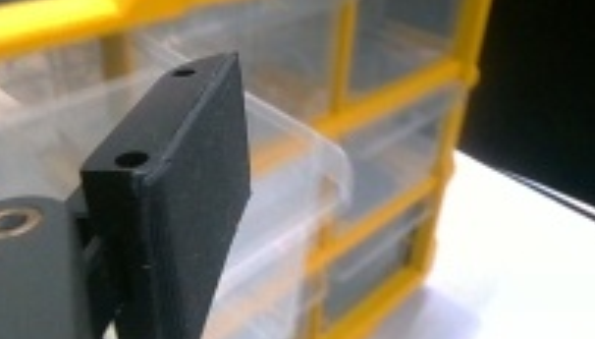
Guess how far point [546, 216] is from the lens. Reply in plain English. 64.0 cm or so.
Does point [19, 48] lie farther from the camera than point [275, 84]? (Y/N) N
Is point [546, 269] nearer to the point the photo was taken from than point [549, 122]? (Y/N) Y
